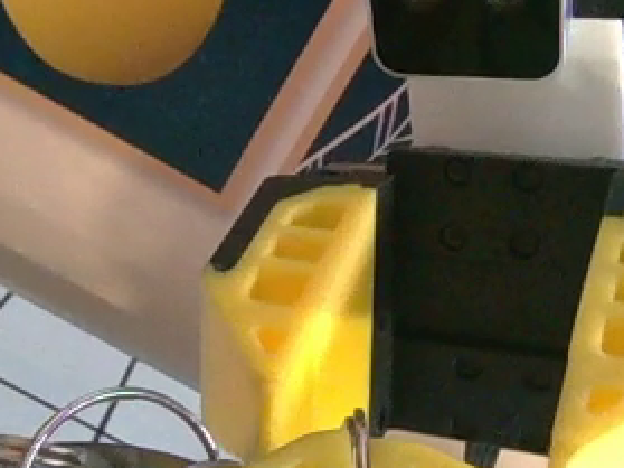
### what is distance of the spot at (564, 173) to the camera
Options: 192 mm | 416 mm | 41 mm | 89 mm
192 mm

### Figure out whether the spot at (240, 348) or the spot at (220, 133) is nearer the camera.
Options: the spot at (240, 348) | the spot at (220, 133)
the spot at (240, 348)

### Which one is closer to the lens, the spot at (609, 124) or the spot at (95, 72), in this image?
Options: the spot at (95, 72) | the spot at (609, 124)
the spot at (609, 124)

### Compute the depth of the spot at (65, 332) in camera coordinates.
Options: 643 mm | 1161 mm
643 mm

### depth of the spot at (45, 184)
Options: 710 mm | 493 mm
710 mm

